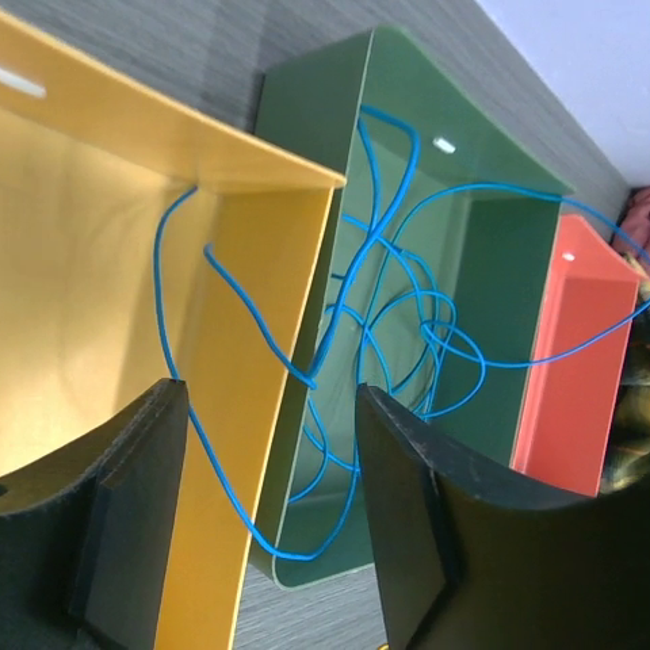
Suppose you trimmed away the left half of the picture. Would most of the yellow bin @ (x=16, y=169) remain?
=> No
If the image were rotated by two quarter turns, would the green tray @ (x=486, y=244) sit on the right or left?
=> Left
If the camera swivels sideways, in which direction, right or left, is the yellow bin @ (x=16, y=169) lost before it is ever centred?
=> Right
